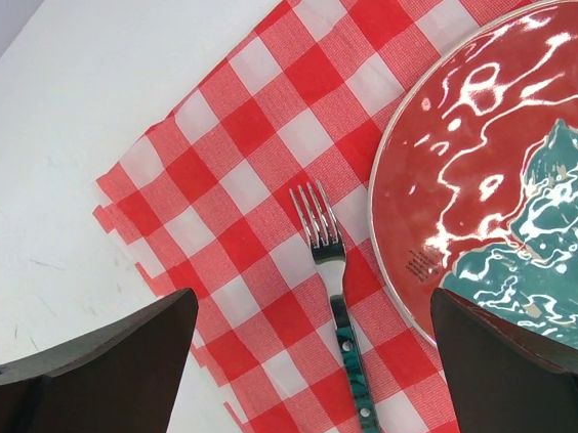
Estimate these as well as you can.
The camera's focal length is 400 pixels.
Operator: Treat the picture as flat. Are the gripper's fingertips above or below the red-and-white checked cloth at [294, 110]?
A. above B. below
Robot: B
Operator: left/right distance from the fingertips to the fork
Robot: 5 mm right
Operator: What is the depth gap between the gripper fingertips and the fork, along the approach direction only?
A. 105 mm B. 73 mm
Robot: A
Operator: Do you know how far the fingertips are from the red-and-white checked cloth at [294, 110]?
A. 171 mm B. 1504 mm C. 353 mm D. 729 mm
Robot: A
